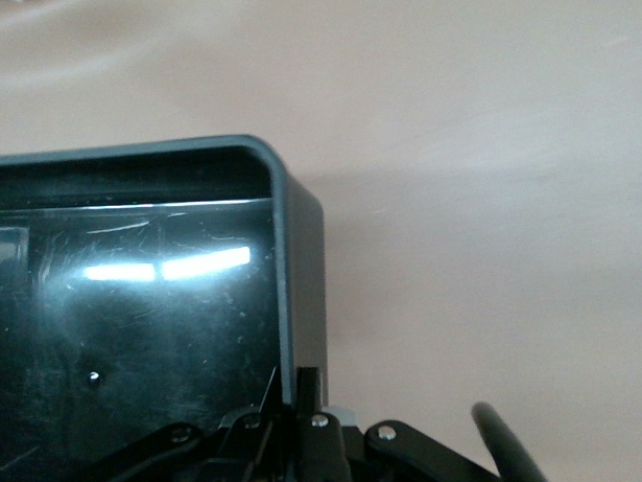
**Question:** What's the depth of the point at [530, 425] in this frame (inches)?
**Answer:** The depth is 14.1 inches.

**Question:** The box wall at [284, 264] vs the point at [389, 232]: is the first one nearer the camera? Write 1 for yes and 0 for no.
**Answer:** 1

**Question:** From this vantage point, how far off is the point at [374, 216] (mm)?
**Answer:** Its depth is about 363 millimetres.

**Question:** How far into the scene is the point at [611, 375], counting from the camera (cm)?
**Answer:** Around 34.6 centimetres.

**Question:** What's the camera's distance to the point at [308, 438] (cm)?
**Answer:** 10.6 centimetres or so.

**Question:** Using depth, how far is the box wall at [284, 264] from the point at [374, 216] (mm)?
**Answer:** They're about 242 millimetres apart.

